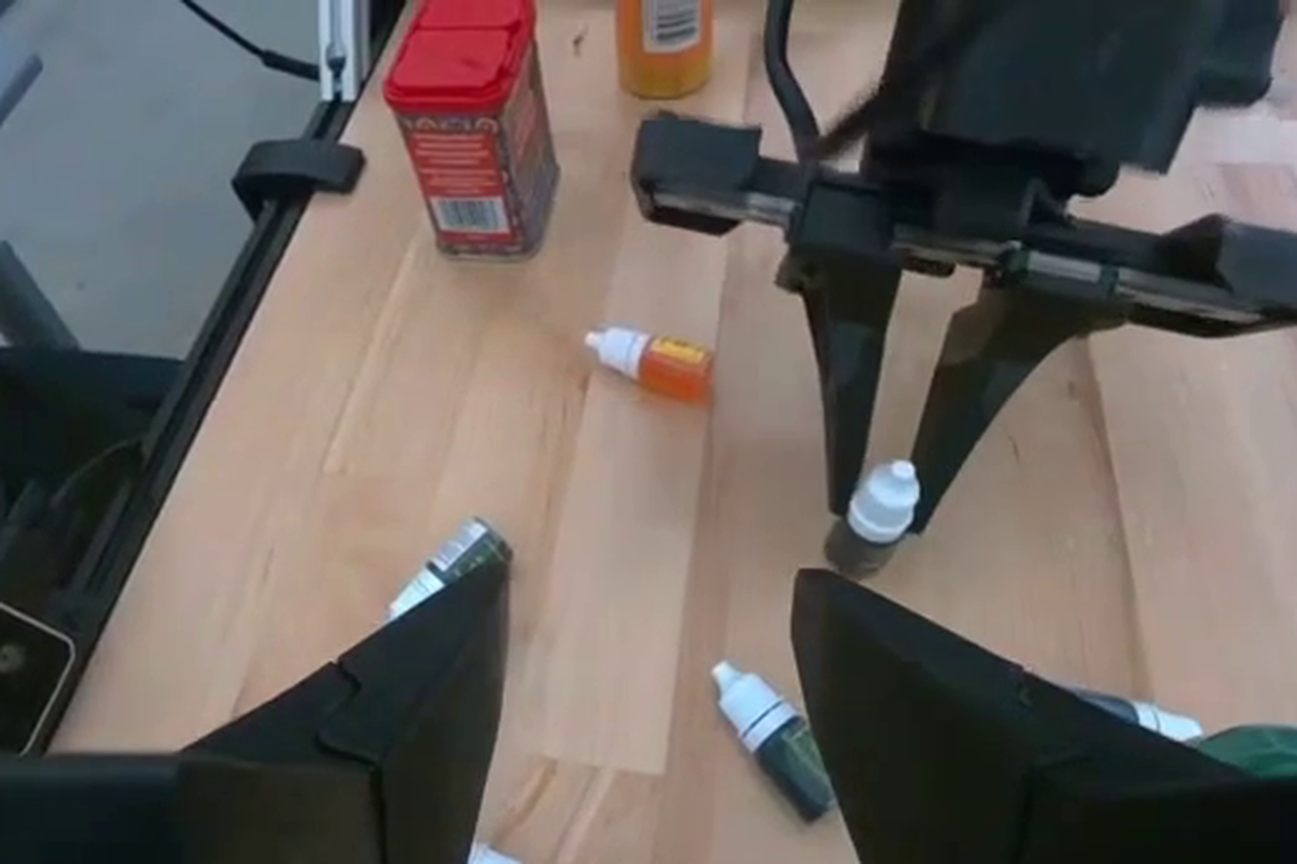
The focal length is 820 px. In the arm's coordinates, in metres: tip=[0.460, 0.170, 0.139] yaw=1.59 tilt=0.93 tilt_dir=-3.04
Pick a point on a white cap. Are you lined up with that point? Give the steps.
White cap: at (885, 499)
Going straight down, the gripper lands at: (683, 796)
Gap right in the image: about 0.060 m
Gap up in the image: about 0.069 m
Image right, in the arm's axes = (cos(yaw), sin(yaw)) = (cos(1.59), sin(1.59)) = (-0.019, 1.000)
Image up, in the arm's axes = (-sin(yaw), cos(yaw)) = (-1.000, -0.019)
Move = gap right * image right + gap up * image up = 0.060 * (-0.019, 1.000) + 0.069 * (-1.000, -0.019) = (-0.070, 0.059) m
Goal = tip + move = (0.460, 0.170) + (-0.070, 0.059) = (0.390, 0.229) m
Distance to move = sqrt((-0.070)^2 + 0.059^2) = 0.092 m
Lined up (within 0.02 m)? 0.092 >= 0.02, so no
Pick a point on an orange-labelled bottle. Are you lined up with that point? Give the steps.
Orange-labelled bottle: at (662, 76)
Going straight down, the gripper lands at: (683, 796)
Gap right in the image: about 0.007 m (as if seen from straight overhead; perspective puts the point's pixel left of the landing spot)
Gap up in the image: about 0.315 m
Image right, in the arm's axes = (cos(yaw), sin(yaw)) = (cos(1.59), sin(1.59)) = (-0.019, 1.000)
Image up, in the arm's axes = (-sin(yaw), cos(yaw)) = (-1.000, -0.019)
Move = gap right * image right + gap up * image up = 0.007 * (-0.019, 1.000) + 0.315 * (-1.000, -0.019) = (-0.315, 0.001) m
Goal = tip + move = (0.460, 0.170) + (-0.315, 0.001) = (0.145, 0.171) m
Distance to move = sqrt((-0.315)^2 + 0.001^2) = 0.315 m
Lined up (within 0.02 m)? 0.315 >= 0.02, so no
